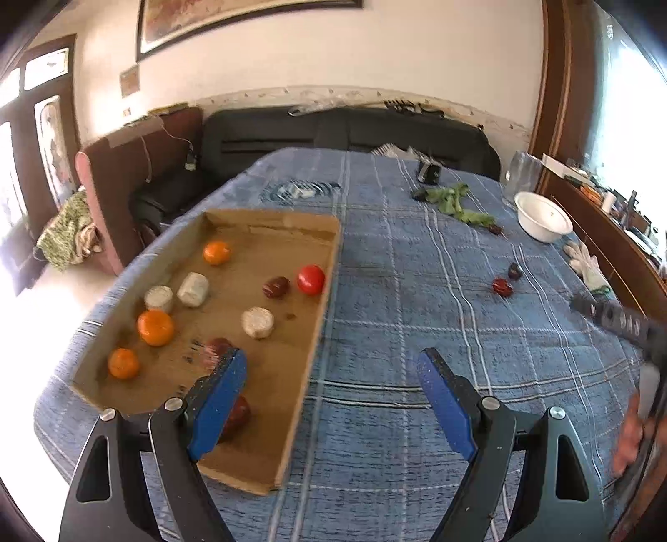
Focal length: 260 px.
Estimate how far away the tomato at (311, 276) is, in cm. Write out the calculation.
Actual size ≈ 3.1 cm
Opposite edges: (308, 295), (313, 265)
Size in the image = √((313 - 308)² + (295 - 265)²) = 30 px
Distance from the camera = focal length × actual size / size in the image = 260 × 3.1 / 30 = 26.9 cm
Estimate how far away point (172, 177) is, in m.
1.199
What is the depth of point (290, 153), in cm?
64.2
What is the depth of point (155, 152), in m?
1.110
